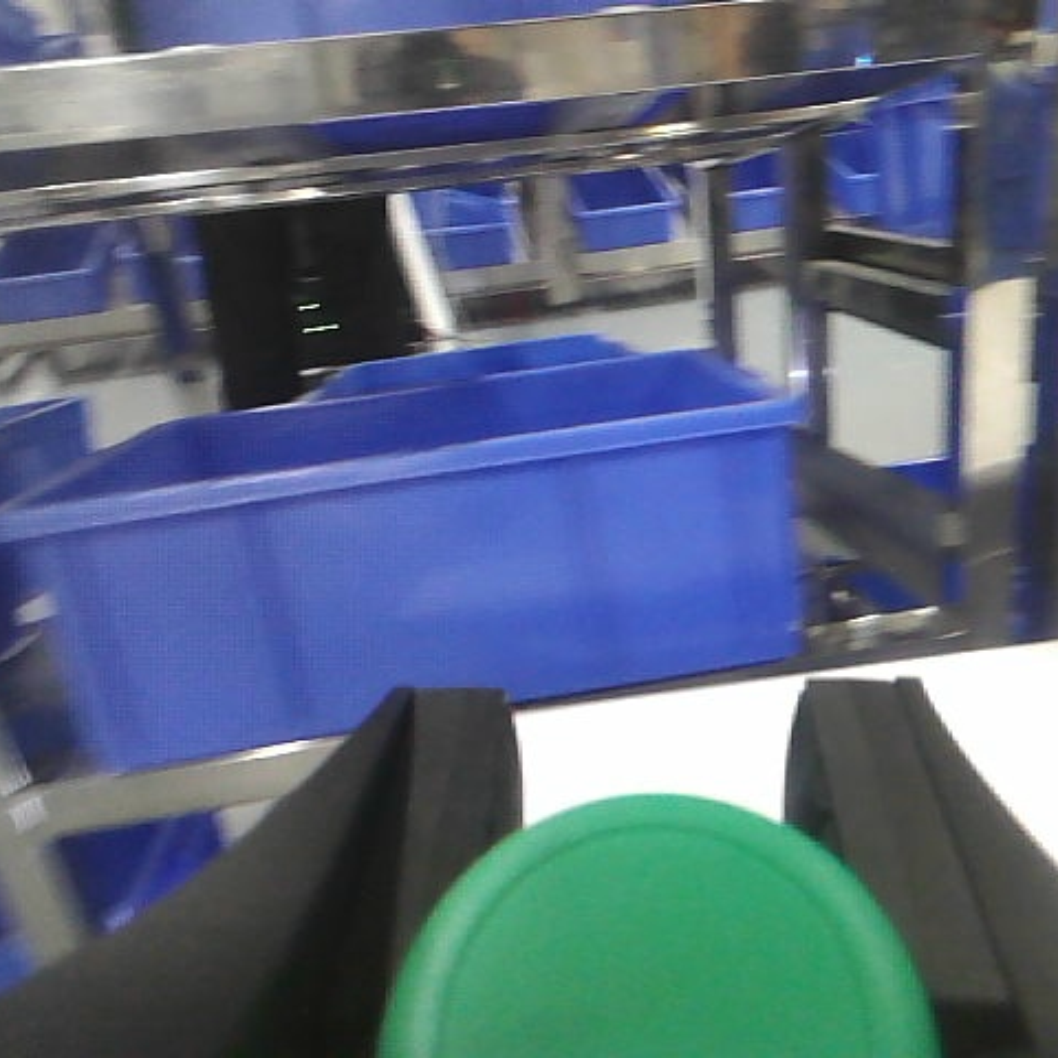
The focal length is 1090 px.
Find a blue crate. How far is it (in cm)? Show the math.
Location: (534, 534)
Edges: (58, 612), (788, 486)
Apparent size = √((788 − 58)² + (612 − 486)²) = 741 px
True size ≈ 42.5 cm
Depth = focal length × true size ÷ apparent size = 1090 × 42.5 ÷ 741 = 62.5 cm
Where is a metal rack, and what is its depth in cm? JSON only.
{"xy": [197, 131], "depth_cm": 52.1}
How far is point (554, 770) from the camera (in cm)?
54.0
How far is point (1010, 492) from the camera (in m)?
0.70
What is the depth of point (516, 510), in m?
0.64
